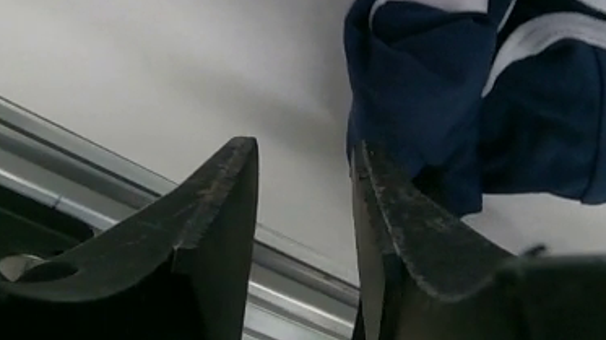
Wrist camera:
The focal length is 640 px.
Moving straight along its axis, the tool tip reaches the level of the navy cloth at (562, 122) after 31 millimetres.
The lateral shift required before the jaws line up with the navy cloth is 78 millimetres to the right.
